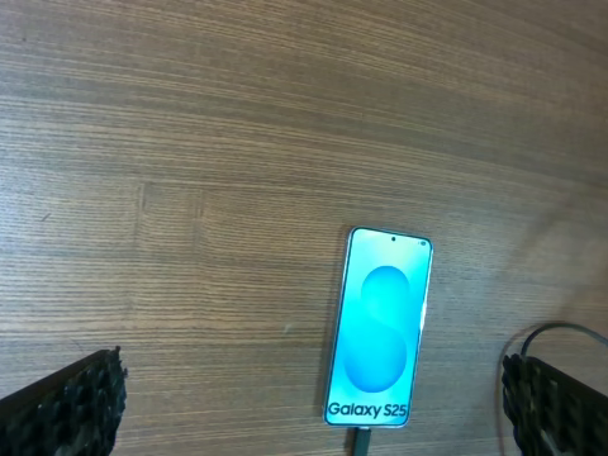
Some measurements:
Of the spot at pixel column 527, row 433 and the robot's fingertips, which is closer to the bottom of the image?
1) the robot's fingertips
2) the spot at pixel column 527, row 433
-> 2) the spot at pixel column 527, row 433
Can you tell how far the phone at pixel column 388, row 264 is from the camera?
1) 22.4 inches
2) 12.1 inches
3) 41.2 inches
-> 2) 12.1 inches
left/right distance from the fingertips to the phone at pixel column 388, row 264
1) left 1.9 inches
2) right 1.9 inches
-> 2) right 1.9 inches
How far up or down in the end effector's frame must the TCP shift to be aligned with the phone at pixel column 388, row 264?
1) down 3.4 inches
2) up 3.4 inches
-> 1) down 3.4 inches
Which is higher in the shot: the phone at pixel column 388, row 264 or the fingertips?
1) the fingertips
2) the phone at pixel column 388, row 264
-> 2) the phone at pixel column 388, row 264
